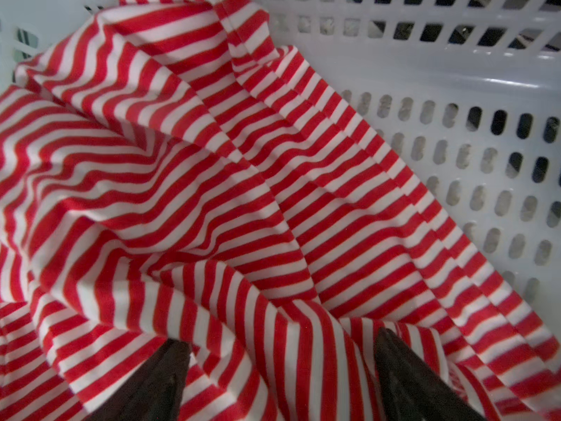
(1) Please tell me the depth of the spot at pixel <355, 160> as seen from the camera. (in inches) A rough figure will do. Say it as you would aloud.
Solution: Four inches
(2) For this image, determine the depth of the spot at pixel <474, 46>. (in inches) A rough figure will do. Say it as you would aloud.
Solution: Four inches
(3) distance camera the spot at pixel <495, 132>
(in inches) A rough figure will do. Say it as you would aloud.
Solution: Four inches
